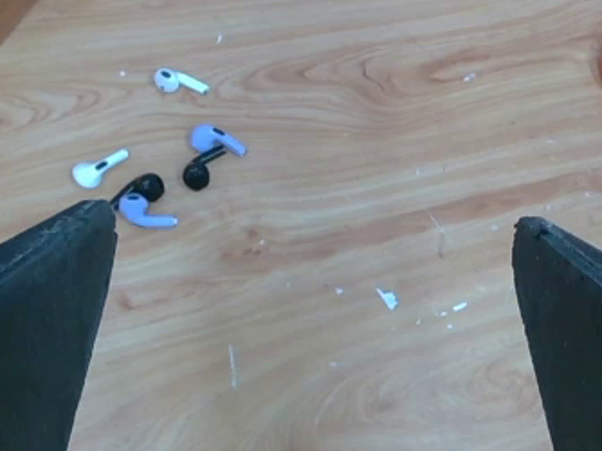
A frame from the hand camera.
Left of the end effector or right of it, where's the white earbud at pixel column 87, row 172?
left

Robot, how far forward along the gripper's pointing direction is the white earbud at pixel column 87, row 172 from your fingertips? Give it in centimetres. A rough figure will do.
15

